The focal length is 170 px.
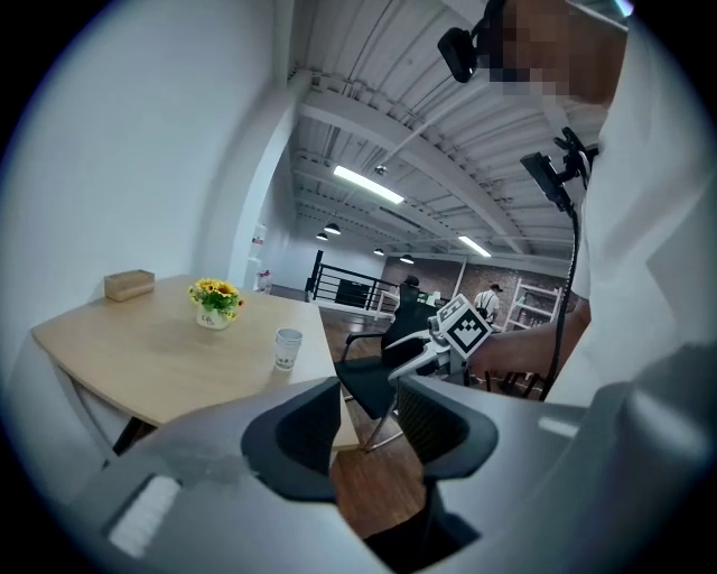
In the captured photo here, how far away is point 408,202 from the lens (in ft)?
11.57

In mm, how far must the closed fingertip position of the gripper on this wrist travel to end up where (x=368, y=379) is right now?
1059

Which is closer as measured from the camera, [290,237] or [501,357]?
[501,357]

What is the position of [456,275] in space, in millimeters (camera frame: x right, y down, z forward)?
(2853, -393, 4637)

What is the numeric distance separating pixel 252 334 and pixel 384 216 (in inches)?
176.75

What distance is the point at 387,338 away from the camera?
1278mm

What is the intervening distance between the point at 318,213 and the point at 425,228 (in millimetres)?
3015

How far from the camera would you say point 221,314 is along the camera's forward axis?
47.6cm

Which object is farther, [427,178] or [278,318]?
[427,178]

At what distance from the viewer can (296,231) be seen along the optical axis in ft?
14.83

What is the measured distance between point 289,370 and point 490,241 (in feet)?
16.62

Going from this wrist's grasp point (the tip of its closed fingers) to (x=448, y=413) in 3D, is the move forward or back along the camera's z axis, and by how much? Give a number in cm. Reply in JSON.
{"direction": "back", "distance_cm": 5.0}

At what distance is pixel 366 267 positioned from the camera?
193.99 inches

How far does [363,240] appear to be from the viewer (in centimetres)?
481.8

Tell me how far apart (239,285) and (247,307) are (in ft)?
3.45

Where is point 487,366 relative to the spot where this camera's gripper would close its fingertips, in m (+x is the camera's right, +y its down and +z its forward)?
(0.218, 0.085, 0.134)

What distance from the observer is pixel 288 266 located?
4.58 meters

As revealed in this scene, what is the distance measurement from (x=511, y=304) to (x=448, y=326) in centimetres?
460.8

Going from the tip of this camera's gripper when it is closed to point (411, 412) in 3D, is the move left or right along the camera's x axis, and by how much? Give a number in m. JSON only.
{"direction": "right", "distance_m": 0.023}

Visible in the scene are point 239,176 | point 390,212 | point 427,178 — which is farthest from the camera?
point 390,212

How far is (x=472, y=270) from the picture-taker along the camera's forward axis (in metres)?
4.43

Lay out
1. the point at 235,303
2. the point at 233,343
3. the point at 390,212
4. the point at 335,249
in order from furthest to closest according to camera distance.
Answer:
the point at 335,249 → the point at 390,212 → the point at 235,303 → the point at 233,343

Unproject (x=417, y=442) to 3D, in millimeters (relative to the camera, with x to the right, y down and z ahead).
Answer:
(34, 92, 77)

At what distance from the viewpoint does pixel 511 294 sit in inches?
130.03

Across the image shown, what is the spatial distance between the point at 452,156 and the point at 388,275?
159.45 inches

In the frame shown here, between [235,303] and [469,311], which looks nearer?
[469,311]

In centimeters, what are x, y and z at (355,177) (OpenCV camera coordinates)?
(-7.4, -164.1, 224.0)
